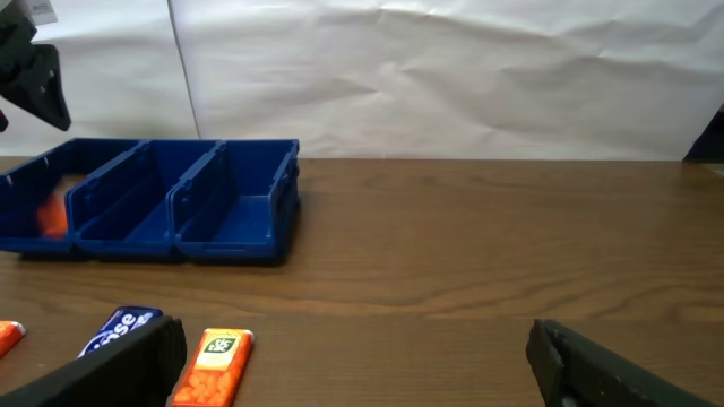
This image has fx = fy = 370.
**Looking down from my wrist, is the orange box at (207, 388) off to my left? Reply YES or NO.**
YES

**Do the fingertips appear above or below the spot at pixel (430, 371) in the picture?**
Above

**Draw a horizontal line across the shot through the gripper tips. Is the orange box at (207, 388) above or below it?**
Below

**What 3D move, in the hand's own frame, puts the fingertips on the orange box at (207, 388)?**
10.6 cm left, then 15.3 cm down, then 8.7 cm forward

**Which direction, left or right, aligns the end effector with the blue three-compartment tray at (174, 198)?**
Left

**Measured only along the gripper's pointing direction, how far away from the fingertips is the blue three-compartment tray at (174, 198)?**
23.3 cm

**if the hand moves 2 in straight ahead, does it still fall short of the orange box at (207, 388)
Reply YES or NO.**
YES

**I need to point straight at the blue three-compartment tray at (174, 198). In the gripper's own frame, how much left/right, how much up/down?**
17.9 cm left, then 8.3 cm down

